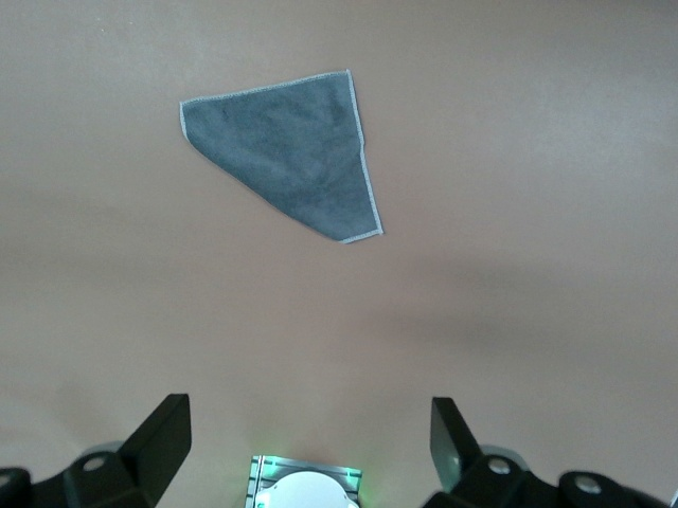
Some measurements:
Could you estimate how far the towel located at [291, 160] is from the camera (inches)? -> Maybe 23in.
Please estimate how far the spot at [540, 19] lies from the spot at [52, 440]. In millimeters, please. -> About 999mm apart.
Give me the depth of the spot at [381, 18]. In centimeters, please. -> Around 53cm.
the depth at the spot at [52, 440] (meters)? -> Somewhere near 0.70m.
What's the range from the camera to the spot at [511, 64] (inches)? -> It's about 21in away.
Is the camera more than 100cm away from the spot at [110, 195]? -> No
